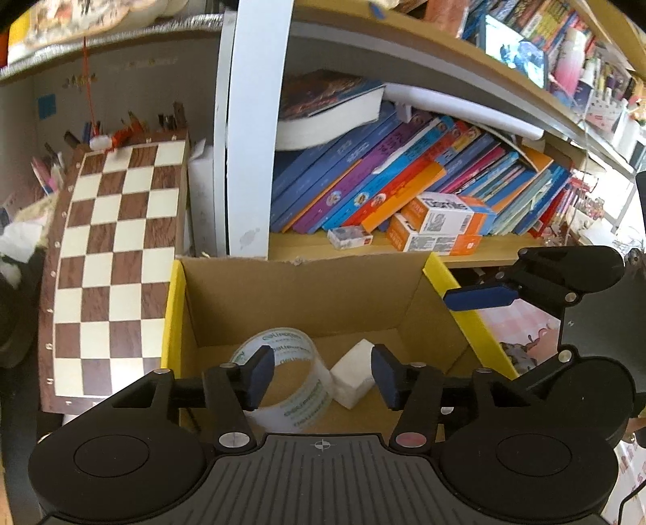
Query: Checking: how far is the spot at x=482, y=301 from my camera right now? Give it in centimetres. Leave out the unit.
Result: 18.4
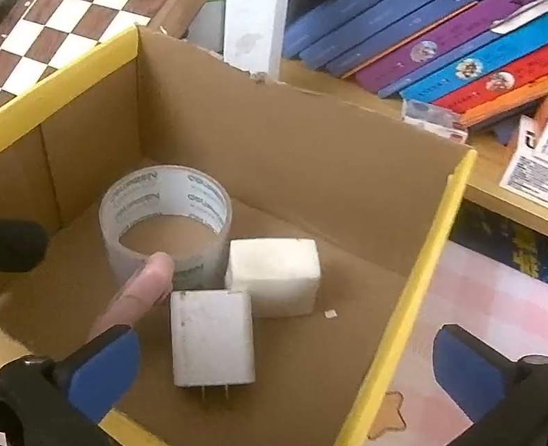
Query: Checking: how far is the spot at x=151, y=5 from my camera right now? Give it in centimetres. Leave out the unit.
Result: 35.2
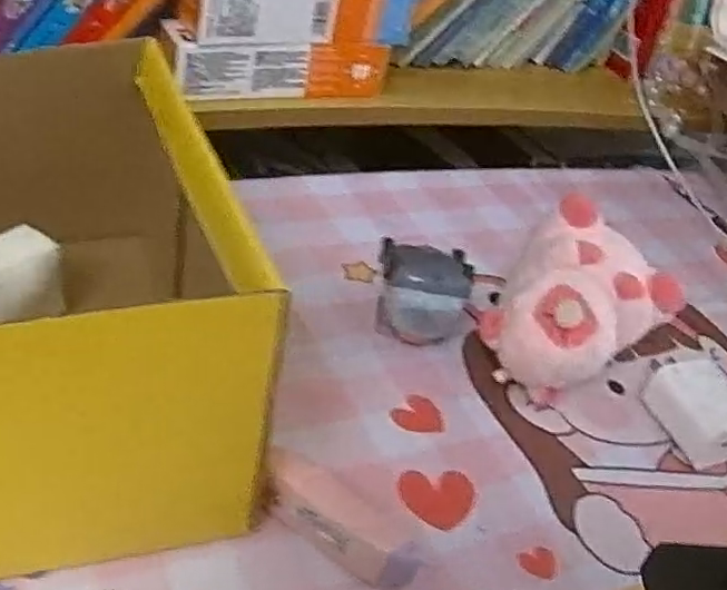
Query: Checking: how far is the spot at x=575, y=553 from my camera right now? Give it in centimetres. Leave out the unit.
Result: 33.2
